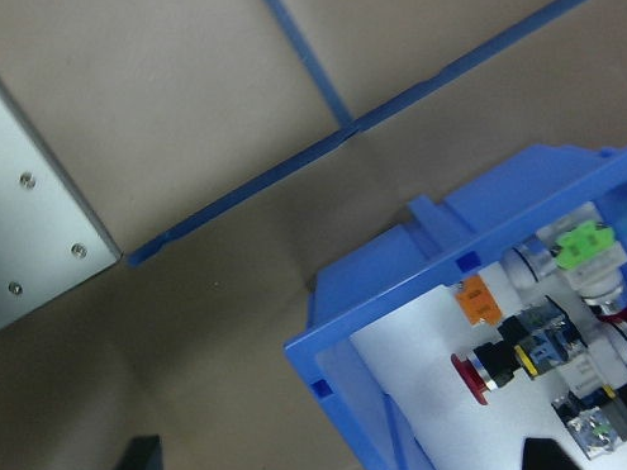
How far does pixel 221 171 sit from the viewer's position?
41.0 centimetres

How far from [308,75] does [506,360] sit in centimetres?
22.5

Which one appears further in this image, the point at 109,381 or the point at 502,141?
the point at 109,381

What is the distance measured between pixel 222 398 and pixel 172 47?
0.856ft

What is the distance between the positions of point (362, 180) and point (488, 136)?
0.289ft

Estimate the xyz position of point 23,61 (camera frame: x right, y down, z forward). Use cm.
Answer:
(-19.7, -11.8, 39.4)

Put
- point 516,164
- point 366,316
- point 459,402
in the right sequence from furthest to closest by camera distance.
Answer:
point 459,402
point 516,164
point 366,316

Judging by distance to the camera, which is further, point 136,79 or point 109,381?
point 109,381

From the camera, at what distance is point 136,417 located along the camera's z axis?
45.6 centimetres

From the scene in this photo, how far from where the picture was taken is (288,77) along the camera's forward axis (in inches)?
15.59

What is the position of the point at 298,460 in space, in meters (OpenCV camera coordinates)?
(-0.012, 0.181, 0.463)

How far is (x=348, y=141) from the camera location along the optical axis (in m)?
0.41

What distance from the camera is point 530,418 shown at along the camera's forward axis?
17.06 inches

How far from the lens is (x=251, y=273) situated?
0.43 m

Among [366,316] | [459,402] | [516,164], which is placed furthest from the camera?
[459,402]

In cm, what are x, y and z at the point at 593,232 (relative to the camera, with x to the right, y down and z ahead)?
(16.1, -0.1, 34.8)

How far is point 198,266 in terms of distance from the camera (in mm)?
427

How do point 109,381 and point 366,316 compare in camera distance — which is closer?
point 366,316

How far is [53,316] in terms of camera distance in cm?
43.5

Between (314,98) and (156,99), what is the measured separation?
0.11 metres

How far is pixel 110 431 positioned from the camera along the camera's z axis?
0.46 metres

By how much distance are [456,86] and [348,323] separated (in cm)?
19.4

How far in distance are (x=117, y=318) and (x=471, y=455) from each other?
286mm
